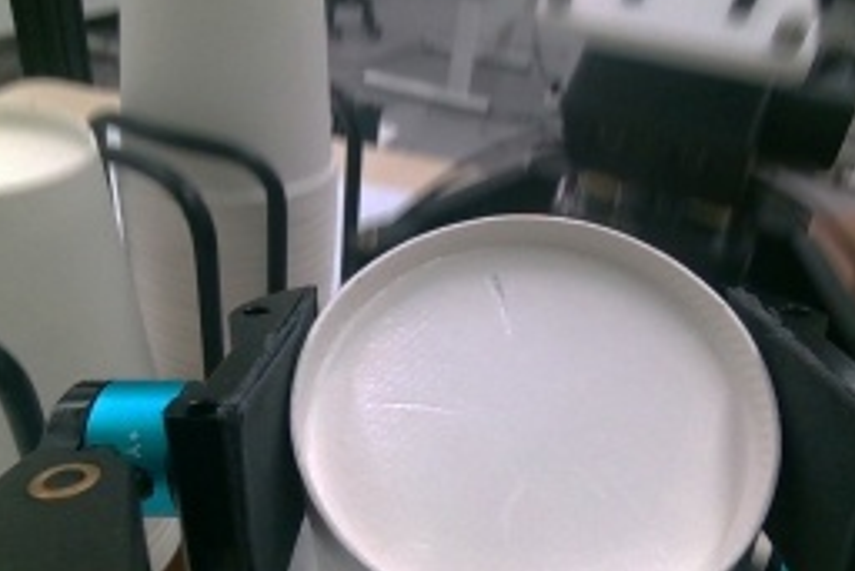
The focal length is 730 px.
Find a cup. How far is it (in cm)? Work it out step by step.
Position in the image: (522, 435)
Edges: (302, 474), (776, 474)
Apparent size = 776 - 302 = 474 px
True size ≈ 5.4 cm
Depth = focal length × true size / apparent size = 730 × 5.4 / 474 = 8.3 cm
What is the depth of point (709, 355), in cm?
9.2
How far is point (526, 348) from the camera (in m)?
0.09
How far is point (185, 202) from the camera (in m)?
0.20
